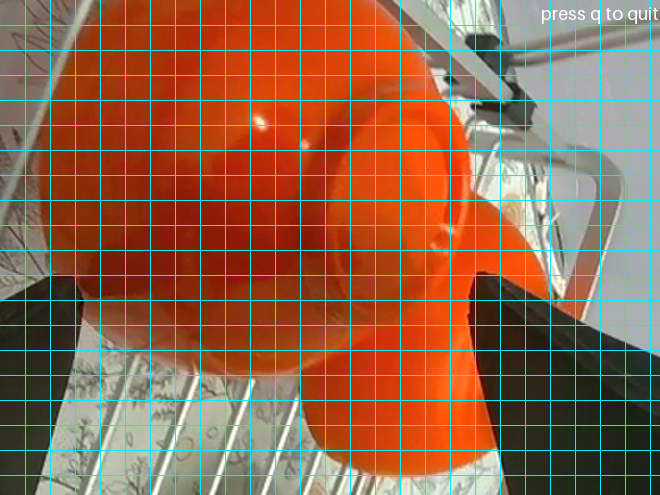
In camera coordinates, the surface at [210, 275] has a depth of 137 millimetres.
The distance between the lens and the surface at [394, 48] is 150 millimetres.
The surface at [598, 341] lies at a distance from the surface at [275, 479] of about 237 millimetres.
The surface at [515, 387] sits 124 millimetres from the camera.
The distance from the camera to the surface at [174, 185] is 131 millimetres.
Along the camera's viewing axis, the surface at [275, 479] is 315 millimetres out.
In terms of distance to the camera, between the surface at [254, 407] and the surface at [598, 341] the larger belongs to the surface at [254, 407].
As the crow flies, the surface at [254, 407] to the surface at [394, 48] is 184 millimetres.
